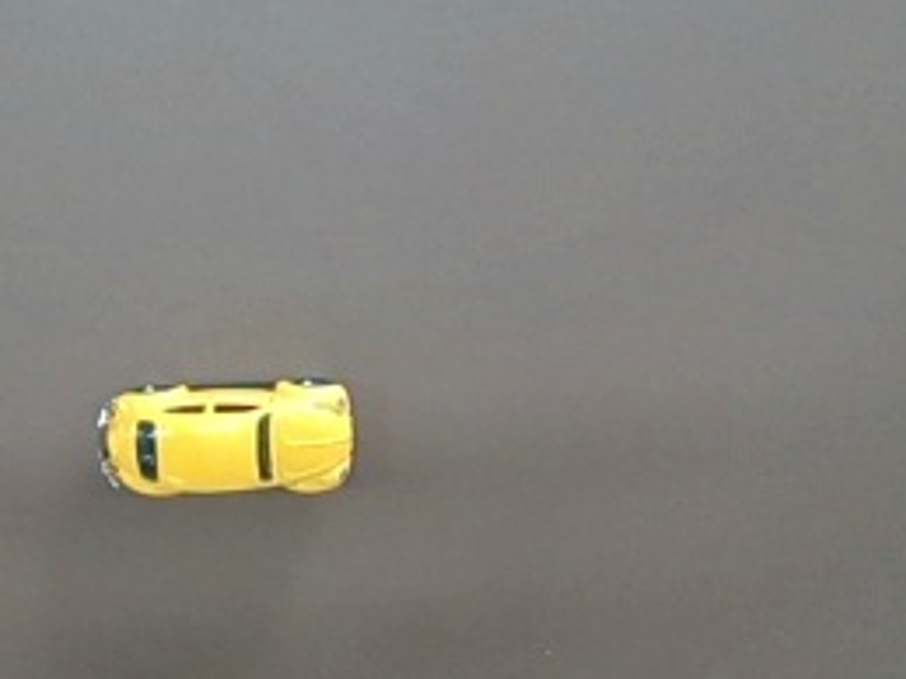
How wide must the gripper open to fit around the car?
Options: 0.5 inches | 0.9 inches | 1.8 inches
1.8 inches
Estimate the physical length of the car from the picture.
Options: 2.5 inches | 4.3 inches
4.3 inches
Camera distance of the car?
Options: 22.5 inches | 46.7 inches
22.5 inches
